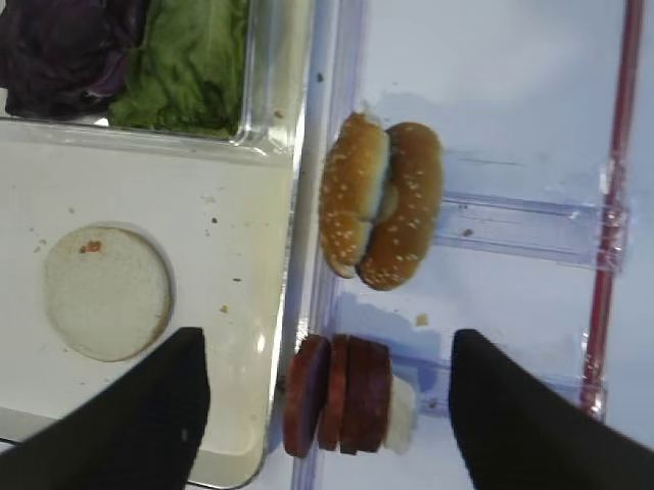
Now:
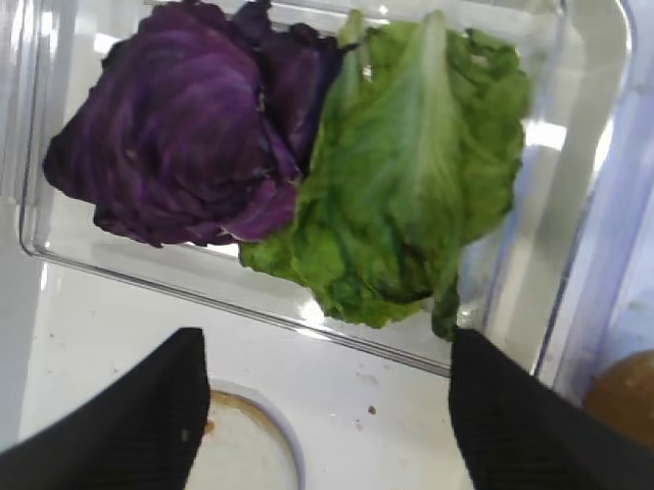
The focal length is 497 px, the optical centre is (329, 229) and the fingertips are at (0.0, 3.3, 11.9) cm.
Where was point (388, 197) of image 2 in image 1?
[189, 52]
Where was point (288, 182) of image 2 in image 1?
[125, 50]
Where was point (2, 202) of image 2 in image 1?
out of view
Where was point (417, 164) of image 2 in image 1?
[209, 33]
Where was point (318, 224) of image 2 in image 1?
[145, 72]
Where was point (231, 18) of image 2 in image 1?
out of view
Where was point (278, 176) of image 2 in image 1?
[118, 46]
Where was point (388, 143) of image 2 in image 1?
[188, 21]
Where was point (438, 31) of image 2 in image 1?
out of view
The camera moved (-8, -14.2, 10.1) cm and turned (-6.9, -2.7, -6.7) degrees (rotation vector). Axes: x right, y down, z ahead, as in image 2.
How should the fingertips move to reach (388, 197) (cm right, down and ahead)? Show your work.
Match in image 1: (189, 52)
Lens distortion: small
Corrected for the turn = (189, 52) rotated by (6.9, 2.7, 6.7) degrees = (233, -31)
Shift in y = -31 - 197 = -228 px
Pixels from centre = -31 - 229 = -260 px
Depth = (focal length · move down - pixels from centre · move ahead) / shift = (497 · (-14.2) - (-260) · 10.1) / (-228) = (-7057.4 - (-2626)) / (-228) = -4431.4 / (-228) = 19.4 cm
Right of the camera = (x - centre x) · depth / focal length = (388 - 329) · 19.4 / 497 = 2.3 cm
Down from the camera = (y - centre y) · depth / focal length = (197 - 229) · 19.4 / 497 = -1.2 cm
Offset = (right, down, depth) - fingertips = (2.3, -1.2, 19.4) - (0.0, 3.3, 11.9) = (2.3, -4.5, 7.5) cm
Would closing now pinch that exact spot? no
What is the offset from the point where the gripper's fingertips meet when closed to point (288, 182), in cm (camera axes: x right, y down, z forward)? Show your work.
Match in image 1: (125, 50)
Lens distortion: small
Corrected for the turn = (125, 50) rotated by (6.9, 2.7, 6.7) degrees = (168, -40)
Shift in y = -40 - 182 = -222 px
Pixels from centre = -40 - 229 = -269 px
Depth = (focal length · move down - pixels from centre · move ahead) / shift = (497 · (-14.2) - (-269) · 10.1) / (-222) = (-7057.4 - (-2716.9)) / (-222) = -4340.5 / (-222) = 19.6 cm
Right of the camera = (x - centre x) · depth / focal length = (288 - 329) · 19.6 / 497 = -1.6 cm
Down from the camera = (y - centre y) · depth / focal length = (182 - 229) · 19.6 / 497 = -1.9 cm
Offset = (right, down, depth) - fingertips = (-1.6, -1.9, 19.6) - (0.0, 3.3, 11.9) = (-1.6, -5.2, 7.7) cm
Would closing now pinch that exact spot? no
